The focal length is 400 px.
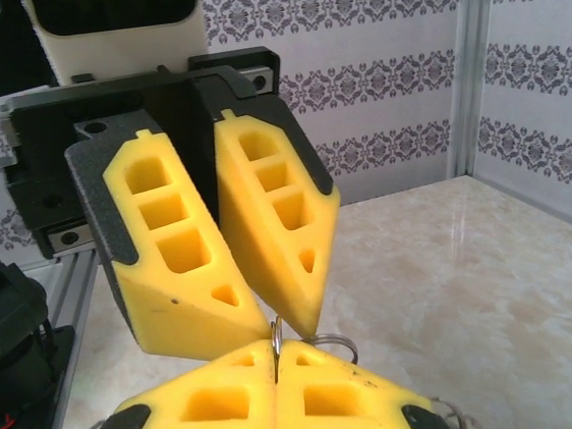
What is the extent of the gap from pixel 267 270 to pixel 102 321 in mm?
486

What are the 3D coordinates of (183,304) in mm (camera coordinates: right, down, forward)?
(-23, 20, 88)

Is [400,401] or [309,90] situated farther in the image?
[309,90]

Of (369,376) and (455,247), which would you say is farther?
(455,247)

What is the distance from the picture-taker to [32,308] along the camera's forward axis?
374 mm

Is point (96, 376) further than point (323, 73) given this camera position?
No

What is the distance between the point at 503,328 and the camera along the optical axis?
0.44m

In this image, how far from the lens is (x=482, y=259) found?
0.55 meters

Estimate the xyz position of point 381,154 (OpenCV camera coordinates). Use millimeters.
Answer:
(189, -119, 800)

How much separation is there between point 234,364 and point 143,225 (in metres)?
0.04

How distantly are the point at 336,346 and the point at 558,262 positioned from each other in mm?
324

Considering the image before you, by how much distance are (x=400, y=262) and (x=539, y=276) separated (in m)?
0.17

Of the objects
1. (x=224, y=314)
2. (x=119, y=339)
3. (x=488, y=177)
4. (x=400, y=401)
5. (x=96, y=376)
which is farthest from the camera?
(x=488, y=177)

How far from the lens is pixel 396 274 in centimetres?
54.4

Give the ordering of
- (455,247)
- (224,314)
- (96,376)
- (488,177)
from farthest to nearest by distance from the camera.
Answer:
(488,177), (455,247), (96,376), (224,314)

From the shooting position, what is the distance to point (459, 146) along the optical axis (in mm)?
828

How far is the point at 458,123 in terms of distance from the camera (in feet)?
2.65

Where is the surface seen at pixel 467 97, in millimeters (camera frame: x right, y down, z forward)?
(353, -228, 781)

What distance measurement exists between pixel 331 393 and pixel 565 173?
725 mm

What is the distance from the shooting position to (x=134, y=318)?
0.10 m

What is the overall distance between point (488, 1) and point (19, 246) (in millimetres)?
909

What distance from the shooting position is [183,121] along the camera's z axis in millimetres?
134

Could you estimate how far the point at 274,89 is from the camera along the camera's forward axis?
0.16 m
